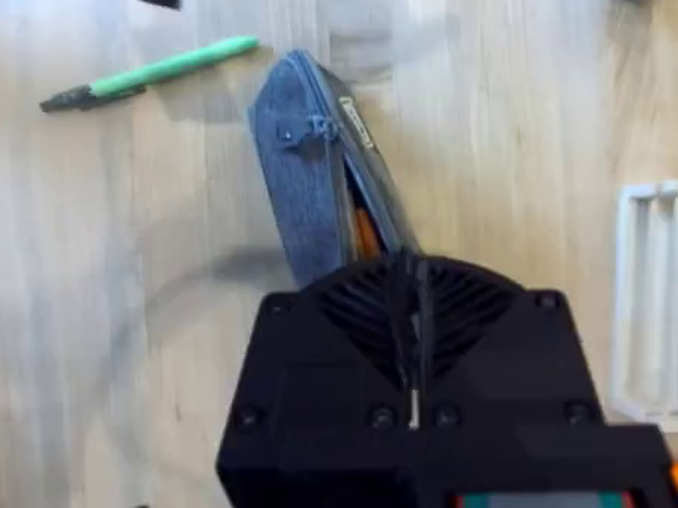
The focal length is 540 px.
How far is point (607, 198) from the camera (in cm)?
45.2
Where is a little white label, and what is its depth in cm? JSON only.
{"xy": [346, 101], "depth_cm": 34.4}
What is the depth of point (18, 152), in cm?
35.7
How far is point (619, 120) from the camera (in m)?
0.46
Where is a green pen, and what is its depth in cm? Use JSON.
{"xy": [126, 84], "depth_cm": 36.6}
